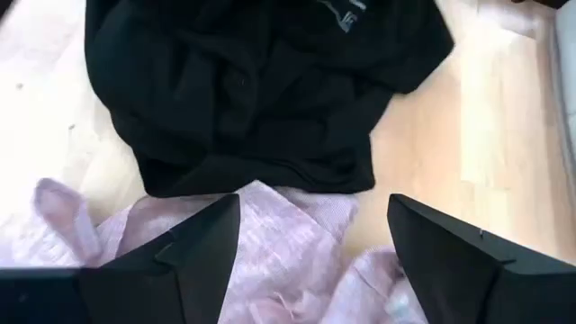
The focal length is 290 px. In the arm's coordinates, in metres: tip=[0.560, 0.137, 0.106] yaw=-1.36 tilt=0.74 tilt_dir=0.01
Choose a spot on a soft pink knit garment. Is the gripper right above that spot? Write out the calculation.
Soft pink knit garment: pixel (280, 269)
Where the gripper would land: (285, 234)
Offset right in the image ≈ -0.003 m
Offset up in the image ≈ -0.020 m
Image right, in the arm's axes = (cos(yaw), sin(yaw)) = (cos(-1.36), sin(-1.36)) = (0.209, -0.978)
Image up, in the arm's axes = (-sin(yaw), cos(yaw)) = (0.978, 0.209)
Move = offset right × image right + offset up × image up = -0.003 × (0.209, -0.978) + (-0.020) × (0.978, 0.209) = (-0.020, -0.001) m
New position = tip + move = (0.560, 0.137) + (-0.020, -0.001) = (0.540, 0.136) m
Length of the move = √((-0.020)² + (-0.001)²) = 0.02002 m
Lined up (within 0.02 m)? 0.02002 ≥ 0.02, so no
